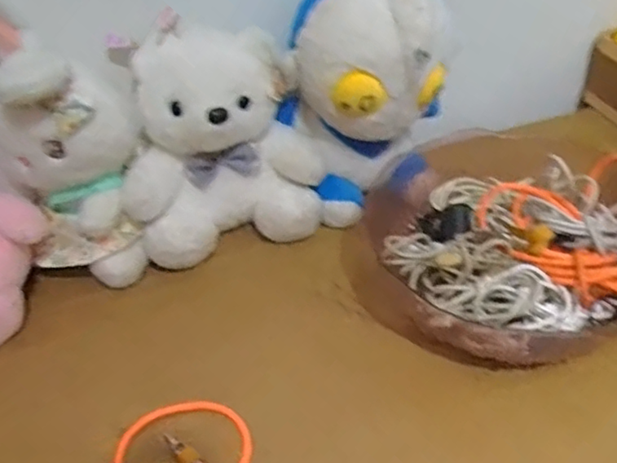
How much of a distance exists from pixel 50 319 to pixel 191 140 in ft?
0.670

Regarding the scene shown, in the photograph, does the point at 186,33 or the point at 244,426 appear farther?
the point at 186,33

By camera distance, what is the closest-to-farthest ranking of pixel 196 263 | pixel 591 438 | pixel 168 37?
1. pixel 591 438
2. pixel 168 37
3. pixel 196 263

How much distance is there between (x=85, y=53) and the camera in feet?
1.966

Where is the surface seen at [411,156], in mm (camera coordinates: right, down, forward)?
(105, -76, 606)

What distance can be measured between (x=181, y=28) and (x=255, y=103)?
0.094 metres

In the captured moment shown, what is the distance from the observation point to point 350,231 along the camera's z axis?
24.19 inches

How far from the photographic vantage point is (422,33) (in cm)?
49.0

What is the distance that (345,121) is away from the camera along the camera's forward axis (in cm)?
54.0

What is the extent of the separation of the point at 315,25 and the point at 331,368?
0.288m

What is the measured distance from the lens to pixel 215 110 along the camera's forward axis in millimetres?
513

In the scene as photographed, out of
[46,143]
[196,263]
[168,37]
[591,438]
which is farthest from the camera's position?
[196,263]

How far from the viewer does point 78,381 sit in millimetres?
501

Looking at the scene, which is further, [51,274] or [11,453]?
[51,274]

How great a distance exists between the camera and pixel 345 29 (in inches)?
19.67

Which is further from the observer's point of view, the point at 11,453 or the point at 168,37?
the point at 168,37

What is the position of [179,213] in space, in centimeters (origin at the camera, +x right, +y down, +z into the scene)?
(-11.8, -1.7, 56.0)

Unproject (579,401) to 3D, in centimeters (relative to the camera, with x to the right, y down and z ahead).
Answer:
(21.0, 13.2, 45.1)

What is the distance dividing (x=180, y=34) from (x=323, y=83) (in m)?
0.134

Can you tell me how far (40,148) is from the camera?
484 mm

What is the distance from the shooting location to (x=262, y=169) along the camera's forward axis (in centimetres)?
57.2

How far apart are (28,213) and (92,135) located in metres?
0.085

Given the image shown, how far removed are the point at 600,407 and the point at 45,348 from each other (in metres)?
0.458
